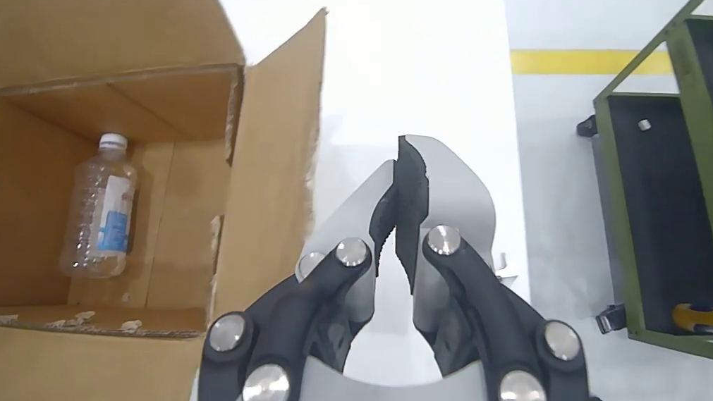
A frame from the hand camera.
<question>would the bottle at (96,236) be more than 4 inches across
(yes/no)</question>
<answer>No.</answer>
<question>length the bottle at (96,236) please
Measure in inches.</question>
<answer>7.2</answer>
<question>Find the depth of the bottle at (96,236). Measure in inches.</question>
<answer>15.6</answer>
